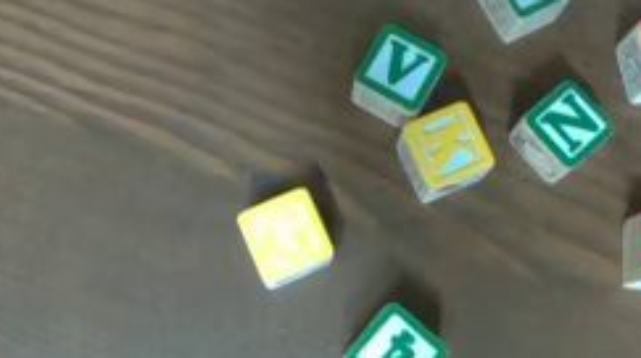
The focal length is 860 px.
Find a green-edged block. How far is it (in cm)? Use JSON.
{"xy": [396, 354], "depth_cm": 33.0}
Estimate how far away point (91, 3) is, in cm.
38.8
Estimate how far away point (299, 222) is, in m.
0.34
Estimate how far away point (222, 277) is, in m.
0.36
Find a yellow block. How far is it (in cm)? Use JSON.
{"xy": [286, 235], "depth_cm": 33.9}
